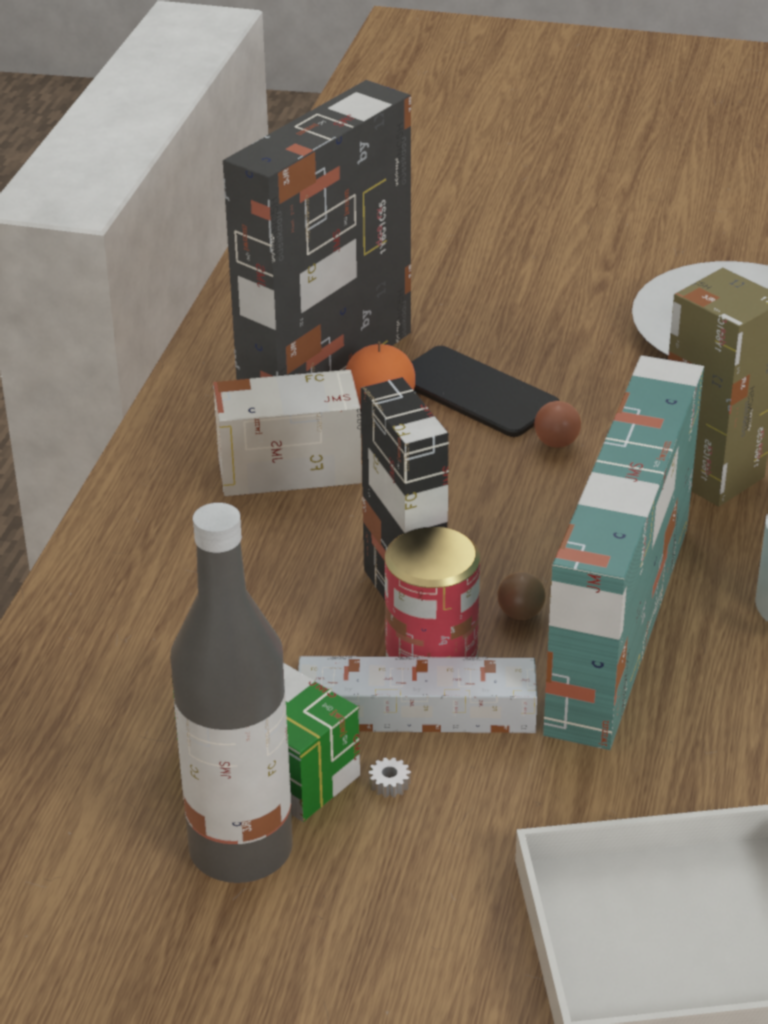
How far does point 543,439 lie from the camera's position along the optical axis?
1858 millimetres

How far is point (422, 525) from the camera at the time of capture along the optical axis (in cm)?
161.1

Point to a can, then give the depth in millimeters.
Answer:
[432, 594], 1554 millimeters

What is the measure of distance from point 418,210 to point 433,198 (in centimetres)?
3.2

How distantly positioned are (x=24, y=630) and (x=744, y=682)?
1.928 ft

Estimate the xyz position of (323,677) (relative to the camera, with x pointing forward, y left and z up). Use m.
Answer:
(1.570, 0.047, -0.128)

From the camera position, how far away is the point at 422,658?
5.204ft

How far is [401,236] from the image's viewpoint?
6.401 feet

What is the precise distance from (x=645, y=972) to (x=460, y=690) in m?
0.28

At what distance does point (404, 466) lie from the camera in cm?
157.0

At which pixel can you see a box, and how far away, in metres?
(399,470), 1.583 metres

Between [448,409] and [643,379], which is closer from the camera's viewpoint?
[643,379]

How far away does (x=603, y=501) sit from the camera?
5.002 feet

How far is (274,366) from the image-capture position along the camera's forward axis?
1870mm

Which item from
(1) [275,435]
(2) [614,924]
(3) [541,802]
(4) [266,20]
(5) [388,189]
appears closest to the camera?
(2) [614,924]

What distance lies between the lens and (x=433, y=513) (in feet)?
5.28

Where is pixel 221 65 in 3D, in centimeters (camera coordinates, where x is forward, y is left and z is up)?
(290.5, 23.2, 63.8)

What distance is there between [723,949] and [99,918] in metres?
0.43

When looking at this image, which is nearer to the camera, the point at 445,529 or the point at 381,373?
the point at 445,529
